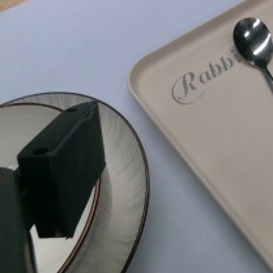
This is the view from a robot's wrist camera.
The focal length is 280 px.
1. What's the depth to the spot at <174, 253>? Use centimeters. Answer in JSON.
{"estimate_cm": 18.1}
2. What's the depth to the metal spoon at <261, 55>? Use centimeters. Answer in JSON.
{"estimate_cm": 24.0}
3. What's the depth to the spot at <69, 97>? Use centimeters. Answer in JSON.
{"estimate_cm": 23.8}
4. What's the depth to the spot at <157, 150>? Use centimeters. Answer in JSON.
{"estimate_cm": 22.5}
